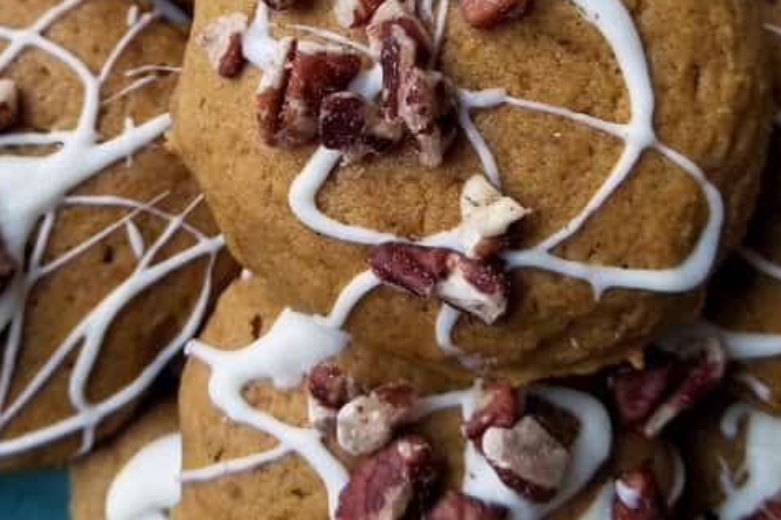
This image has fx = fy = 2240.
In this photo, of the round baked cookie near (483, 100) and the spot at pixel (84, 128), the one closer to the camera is the round baked cookie near (483, 100).
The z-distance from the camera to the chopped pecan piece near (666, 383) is 27.2 cm.
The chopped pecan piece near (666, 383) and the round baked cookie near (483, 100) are 4.5 cm apart.
